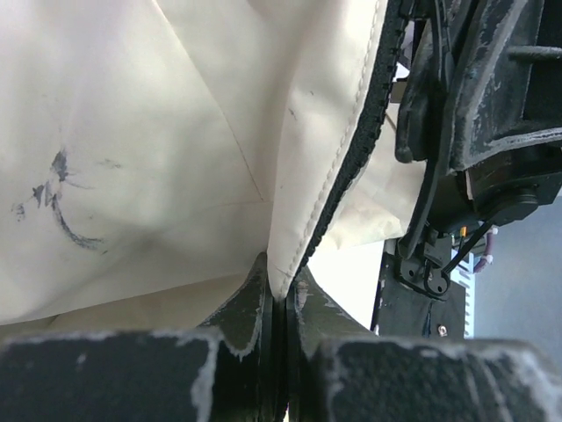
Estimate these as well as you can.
Pixel 106,320 lies at roughly 196 mm from the camera.
From where the picture was taken, pixel 507,289 is about 454 mm away.
Between pixel 464,18 and pixel 399,165, the lens is nearest to pixel 464,18.
The distance from pixel 106,320 to pixel 548,321 is 516 mm.
With pixel 442,256 set to zero depth, pixel 548,321 sits at 66 mm.
The camera is separated from pixel 465,334 by 393 mm.
